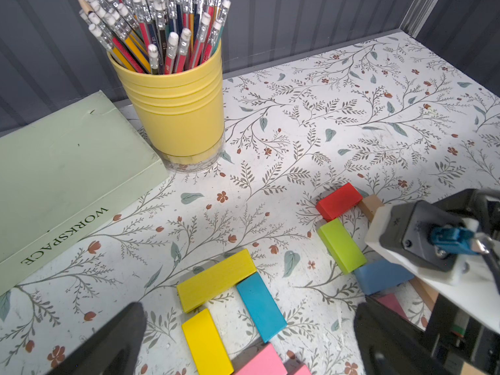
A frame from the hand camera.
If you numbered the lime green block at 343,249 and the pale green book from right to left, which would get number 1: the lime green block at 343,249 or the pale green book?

the lime green block

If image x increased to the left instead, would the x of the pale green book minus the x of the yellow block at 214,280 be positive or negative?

positive

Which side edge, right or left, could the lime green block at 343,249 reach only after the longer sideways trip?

left

